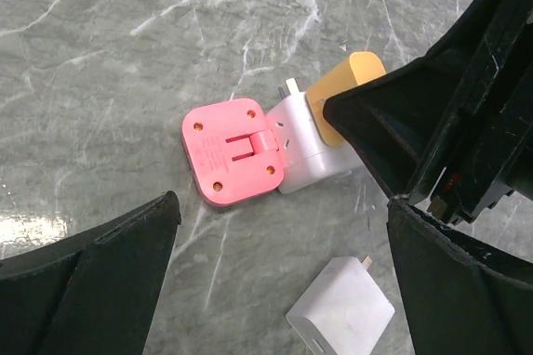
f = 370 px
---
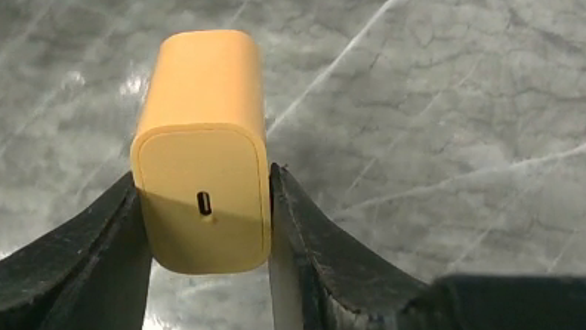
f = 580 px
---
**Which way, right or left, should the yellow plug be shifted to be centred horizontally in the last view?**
right

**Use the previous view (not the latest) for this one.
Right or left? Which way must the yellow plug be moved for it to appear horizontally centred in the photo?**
left

